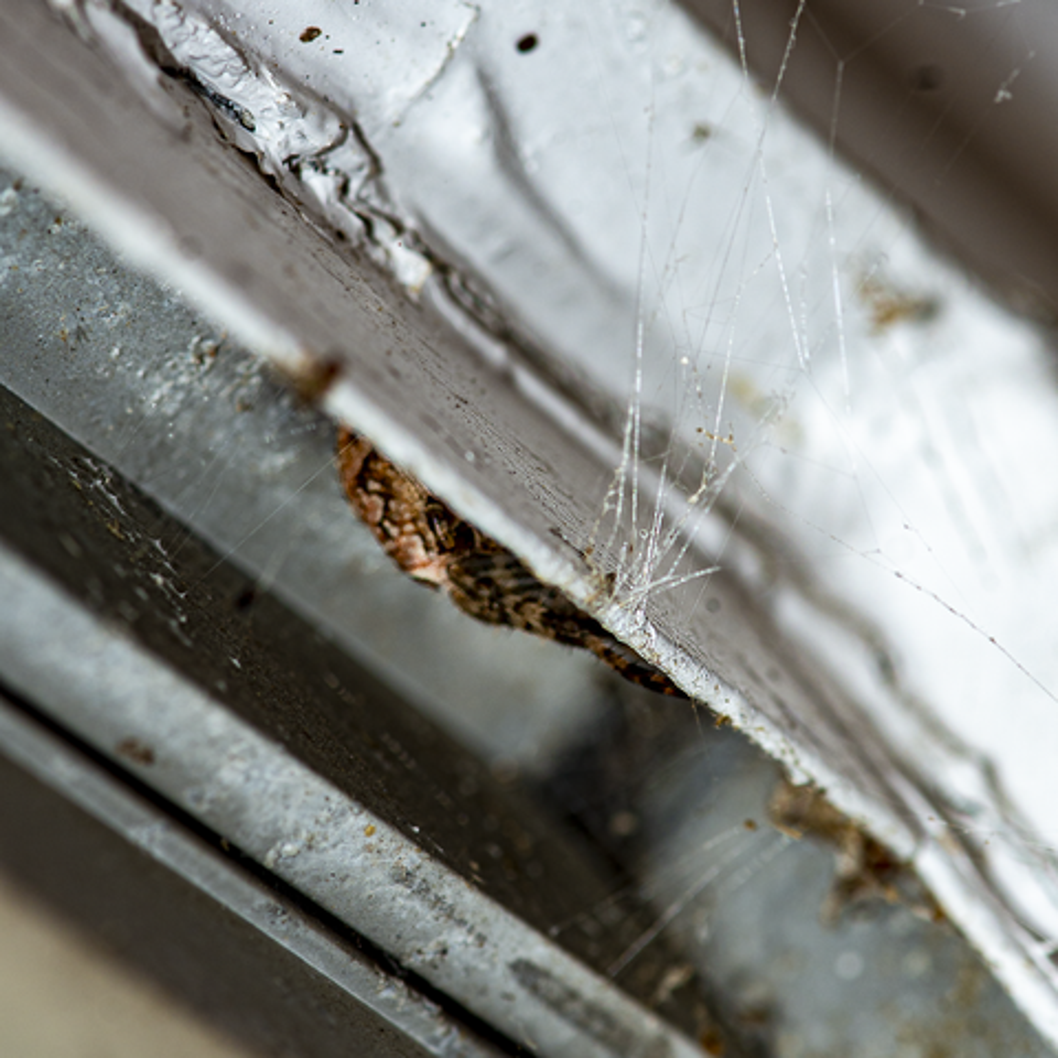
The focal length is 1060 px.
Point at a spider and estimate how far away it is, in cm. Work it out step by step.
Pixel: (470, 563)
Edges: (338, 466), (682, 695)
Size in pixels = sqrt((682 - 338)^2 + (695 - 466)^2) = 413 px
Real size ≈ 1.6 cm
Distance = focal length * real size / size in pixels = 1060 * 1.6 / 413 = 4.1 cm
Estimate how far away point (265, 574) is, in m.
0.050
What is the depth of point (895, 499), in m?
0.047
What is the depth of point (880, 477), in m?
0.047
